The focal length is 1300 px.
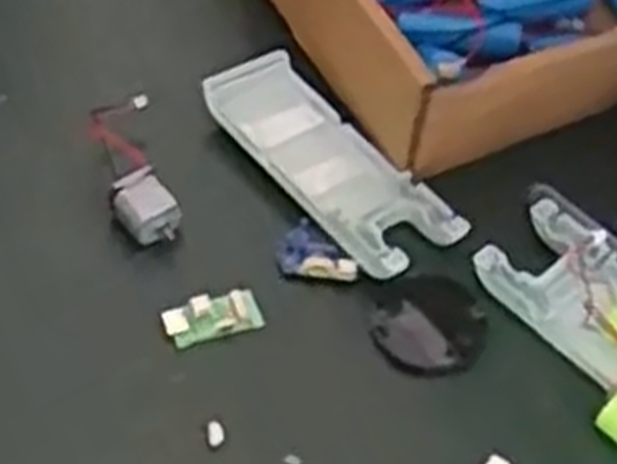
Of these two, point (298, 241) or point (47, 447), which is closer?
point (47, 447)

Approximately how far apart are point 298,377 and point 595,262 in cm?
10.8

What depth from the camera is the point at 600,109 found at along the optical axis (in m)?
0.489

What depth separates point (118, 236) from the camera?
449 millimetres

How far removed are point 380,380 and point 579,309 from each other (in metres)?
0.070

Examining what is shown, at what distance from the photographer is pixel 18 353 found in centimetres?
42.2

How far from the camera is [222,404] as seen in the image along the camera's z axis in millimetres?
414

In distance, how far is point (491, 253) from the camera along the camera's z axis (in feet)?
1.450

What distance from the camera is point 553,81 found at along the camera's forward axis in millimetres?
455

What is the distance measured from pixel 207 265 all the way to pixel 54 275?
52mm

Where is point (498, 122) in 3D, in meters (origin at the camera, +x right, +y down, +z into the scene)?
(0.067, -0.039, 0.458)

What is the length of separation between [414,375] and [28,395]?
0.124 m

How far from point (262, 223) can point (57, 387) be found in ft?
0.295

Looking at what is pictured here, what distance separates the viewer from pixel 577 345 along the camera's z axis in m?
0.421

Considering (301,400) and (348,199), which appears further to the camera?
(348,199)

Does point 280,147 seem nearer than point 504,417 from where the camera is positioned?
No

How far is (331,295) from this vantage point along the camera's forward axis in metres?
0.442

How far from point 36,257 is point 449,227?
0.468ft

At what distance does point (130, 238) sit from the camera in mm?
446

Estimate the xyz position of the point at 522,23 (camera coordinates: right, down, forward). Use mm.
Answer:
(83, -80, 498)

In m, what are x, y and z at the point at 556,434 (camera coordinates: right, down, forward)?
(0.078, 0.063, 0.411)
